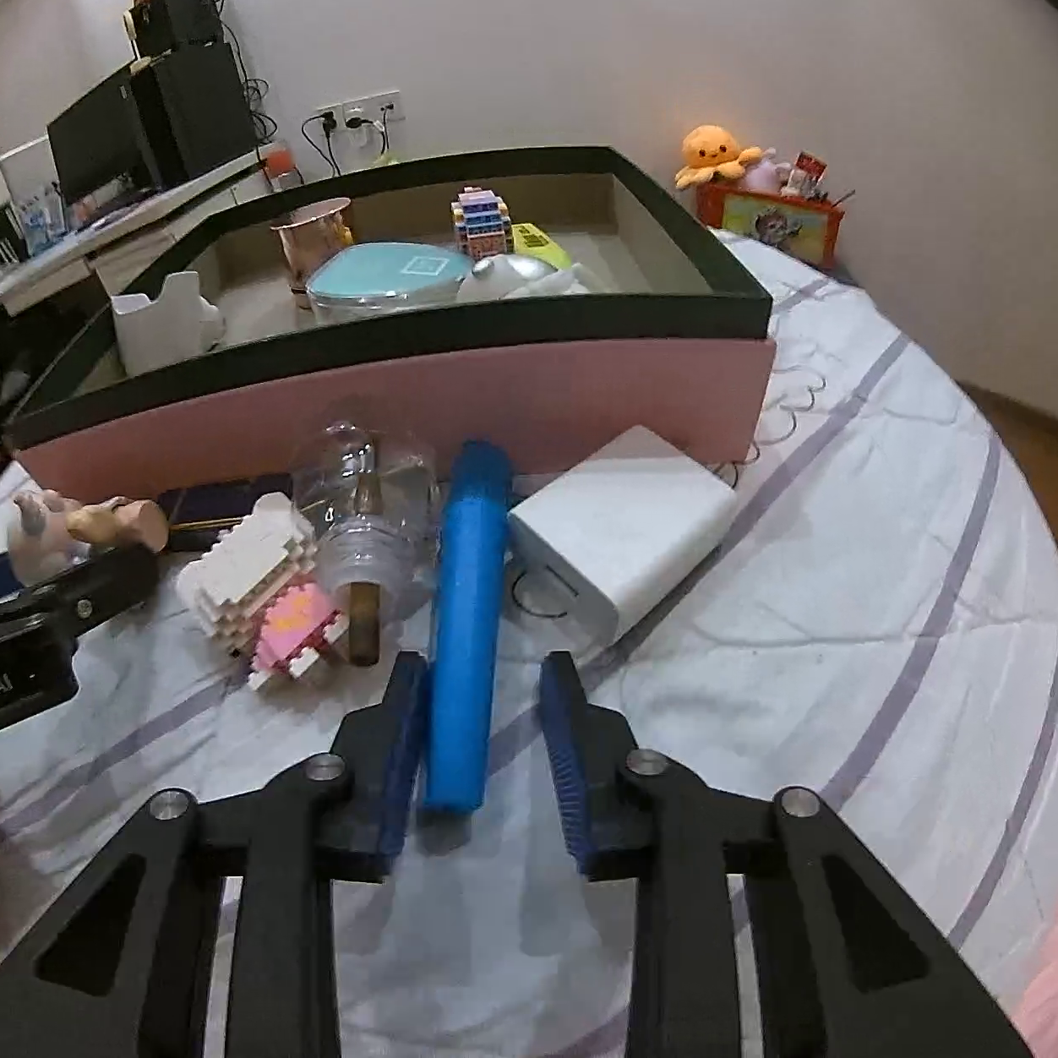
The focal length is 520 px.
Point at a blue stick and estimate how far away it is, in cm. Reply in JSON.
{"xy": [478, 503], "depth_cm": 13.2}
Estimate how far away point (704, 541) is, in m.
0.12
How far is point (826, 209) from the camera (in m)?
0.78
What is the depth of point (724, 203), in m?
0.86
